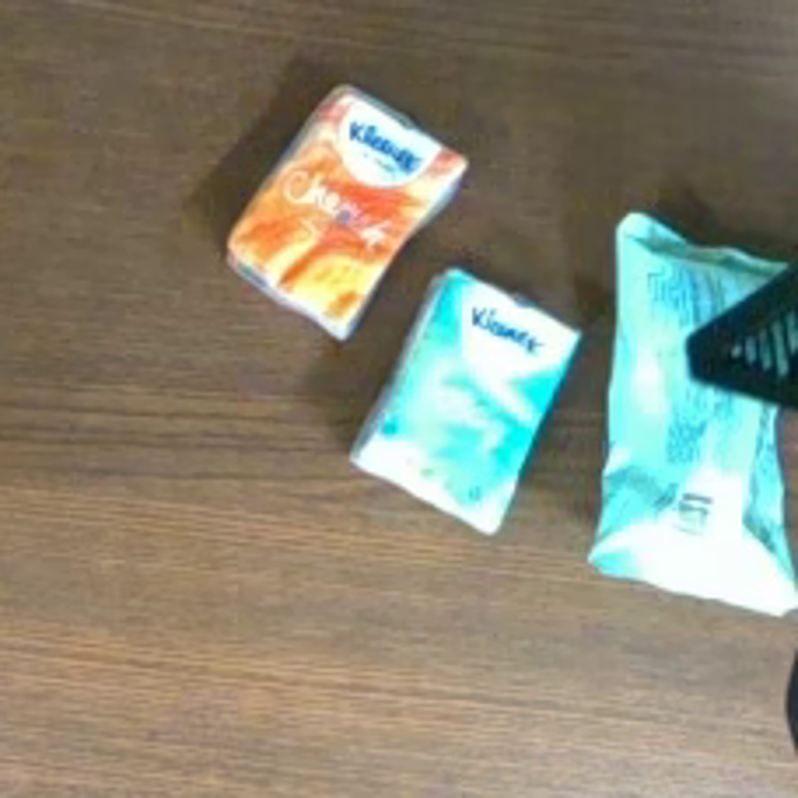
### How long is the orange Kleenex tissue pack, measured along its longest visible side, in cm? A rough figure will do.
8

